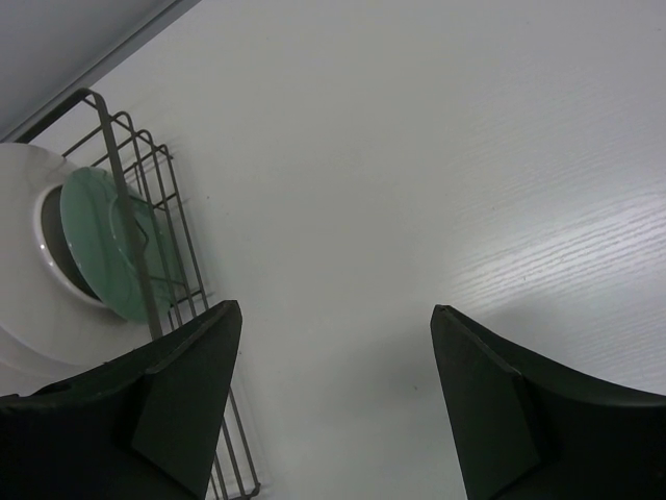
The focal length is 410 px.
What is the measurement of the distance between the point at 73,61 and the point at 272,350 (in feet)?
1.667

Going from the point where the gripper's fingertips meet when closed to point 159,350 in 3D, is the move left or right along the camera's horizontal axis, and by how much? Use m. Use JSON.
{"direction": "left", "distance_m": 0.041}

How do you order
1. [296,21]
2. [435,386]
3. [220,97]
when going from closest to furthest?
[435,386] < [296,21] < [220,97]

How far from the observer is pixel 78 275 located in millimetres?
324

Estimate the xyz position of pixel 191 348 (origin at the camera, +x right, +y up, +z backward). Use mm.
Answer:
(-37, -23, -101)

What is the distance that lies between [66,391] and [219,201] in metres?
0.377

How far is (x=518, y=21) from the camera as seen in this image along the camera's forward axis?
326 millimetres

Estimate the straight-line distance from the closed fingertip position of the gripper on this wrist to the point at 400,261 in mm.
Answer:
205

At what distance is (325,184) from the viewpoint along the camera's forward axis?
38.3 centimetres

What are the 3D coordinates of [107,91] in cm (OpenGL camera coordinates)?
(-30.2, 21.2, -52.4)

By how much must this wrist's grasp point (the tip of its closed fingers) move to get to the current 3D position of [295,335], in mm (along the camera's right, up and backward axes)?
(-40, -53, -232)

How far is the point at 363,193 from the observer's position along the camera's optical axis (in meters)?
0.366

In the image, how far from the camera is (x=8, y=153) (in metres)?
0.323

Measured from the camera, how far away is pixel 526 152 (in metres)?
0.315

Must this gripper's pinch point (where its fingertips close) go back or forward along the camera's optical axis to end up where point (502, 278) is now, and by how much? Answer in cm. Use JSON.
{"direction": "forward", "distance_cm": 16.4}

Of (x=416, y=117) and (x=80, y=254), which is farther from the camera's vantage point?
(x=416, y=117)

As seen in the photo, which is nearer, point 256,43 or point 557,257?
point 557,257

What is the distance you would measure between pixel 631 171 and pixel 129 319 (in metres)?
0.406

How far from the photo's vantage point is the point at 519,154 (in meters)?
0.316

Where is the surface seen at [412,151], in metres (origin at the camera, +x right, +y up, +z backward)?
(0.062, 0.089, -0.352)

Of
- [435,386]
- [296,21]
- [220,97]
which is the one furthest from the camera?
[220,97]

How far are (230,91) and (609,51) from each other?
349 millimetres

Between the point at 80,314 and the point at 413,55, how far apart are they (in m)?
0.355

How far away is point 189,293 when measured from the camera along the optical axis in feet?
1.386

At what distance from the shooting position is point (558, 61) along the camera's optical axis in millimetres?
311

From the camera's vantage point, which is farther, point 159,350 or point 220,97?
point 220,97

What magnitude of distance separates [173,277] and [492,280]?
11.85 inches
